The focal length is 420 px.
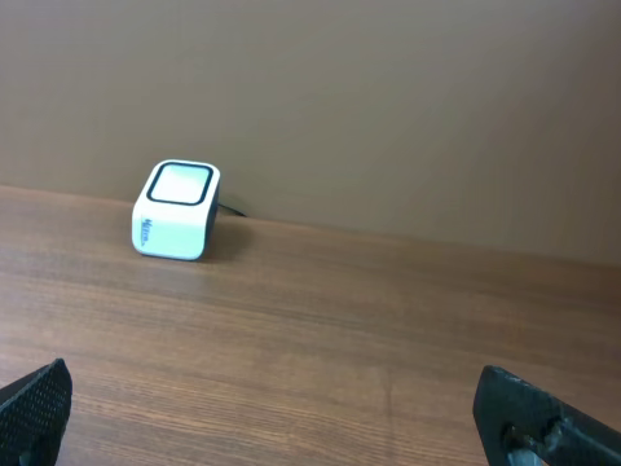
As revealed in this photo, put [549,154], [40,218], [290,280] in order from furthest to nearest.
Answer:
1. [549,154]
2. [40,218]
3. [290,280]

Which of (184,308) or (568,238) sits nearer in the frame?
(184,308)

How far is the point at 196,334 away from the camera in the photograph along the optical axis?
0.381 metres

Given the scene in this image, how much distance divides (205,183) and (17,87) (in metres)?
0.327

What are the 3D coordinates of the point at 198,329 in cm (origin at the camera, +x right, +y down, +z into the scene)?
(-10.6, 9.1, 38.8)

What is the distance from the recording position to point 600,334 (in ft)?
1.569

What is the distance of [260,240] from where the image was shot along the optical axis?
0.575 meters

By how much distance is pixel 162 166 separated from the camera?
54.0 centimetres

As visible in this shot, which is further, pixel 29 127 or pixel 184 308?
pixel 29 127

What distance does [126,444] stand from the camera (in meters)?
0.271

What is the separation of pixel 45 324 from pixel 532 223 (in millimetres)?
624

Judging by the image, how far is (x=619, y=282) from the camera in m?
0.601

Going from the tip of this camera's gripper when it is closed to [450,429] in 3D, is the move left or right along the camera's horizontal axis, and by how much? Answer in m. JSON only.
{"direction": "right", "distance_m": 0.115}

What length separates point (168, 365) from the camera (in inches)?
13.42

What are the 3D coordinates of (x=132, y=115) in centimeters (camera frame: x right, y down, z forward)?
(-25.5, -16.8, 58.0)

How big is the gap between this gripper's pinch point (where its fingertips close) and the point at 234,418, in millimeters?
237

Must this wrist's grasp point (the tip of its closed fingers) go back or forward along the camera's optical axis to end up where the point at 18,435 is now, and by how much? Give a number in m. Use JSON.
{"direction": "back", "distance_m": 0.023}

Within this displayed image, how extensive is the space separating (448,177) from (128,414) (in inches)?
19.46

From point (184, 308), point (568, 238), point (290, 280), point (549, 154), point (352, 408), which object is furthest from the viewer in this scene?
point (568, 238)

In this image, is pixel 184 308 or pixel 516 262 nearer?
pixel 184 308

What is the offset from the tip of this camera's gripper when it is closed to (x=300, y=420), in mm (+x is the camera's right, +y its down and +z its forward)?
(1, 105, 219)

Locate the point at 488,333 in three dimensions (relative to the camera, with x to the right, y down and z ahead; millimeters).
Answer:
(182, 103, 450)

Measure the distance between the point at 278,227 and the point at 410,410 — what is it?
34.1 centimetres

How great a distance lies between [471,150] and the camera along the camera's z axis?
0.587 m

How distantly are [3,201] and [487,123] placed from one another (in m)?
0.692

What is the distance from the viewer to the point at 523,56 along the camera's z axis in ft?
1.757

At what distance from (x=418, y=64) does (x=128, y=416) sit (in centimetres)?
50.4
